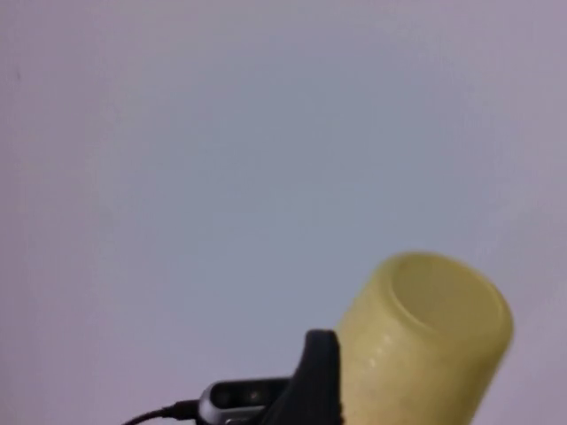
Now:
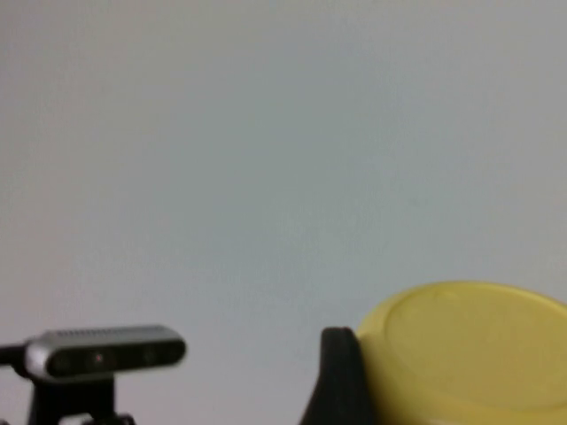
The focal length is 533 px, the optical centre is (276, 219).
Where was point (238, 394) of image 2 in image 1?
out of view
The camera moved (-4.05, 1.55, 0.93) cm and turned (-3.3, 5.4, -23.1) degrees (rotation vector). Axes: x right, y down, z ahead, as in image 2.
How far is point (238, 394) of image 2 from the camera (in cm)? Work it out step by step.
Match in image 1: out of view, so can't triangulate
Estimated depth: about 55.3 cm
